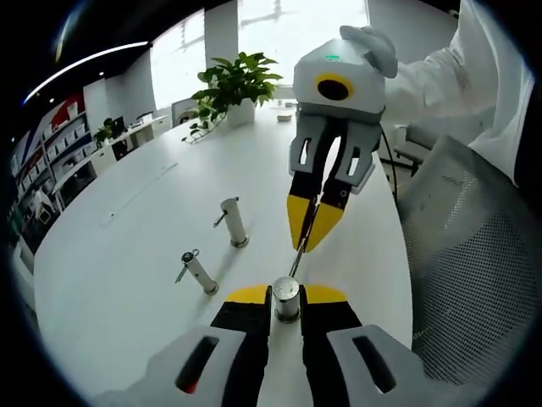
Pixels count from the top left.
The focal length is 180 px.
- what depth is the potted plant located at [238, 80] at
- roughly 599 millimeters
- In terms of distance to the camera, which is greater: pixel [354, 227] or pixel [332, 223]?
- pixel [354, 227]
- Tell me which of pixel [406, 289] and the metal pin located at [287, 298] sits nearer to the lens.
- the metal pin located at [287, 298]
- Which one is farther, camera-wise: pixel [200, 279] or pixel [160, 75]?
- pixel [160, 75]
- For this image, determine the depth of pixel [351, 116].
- roughly 134 millimeters
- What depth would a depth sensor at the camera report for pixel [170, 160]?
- roughly 494 millimeters
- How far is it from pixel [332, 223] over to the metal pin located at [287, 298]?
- roughly 70 millimeters
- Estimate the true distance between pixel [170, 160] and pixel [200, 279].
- roughly 499 millimeters
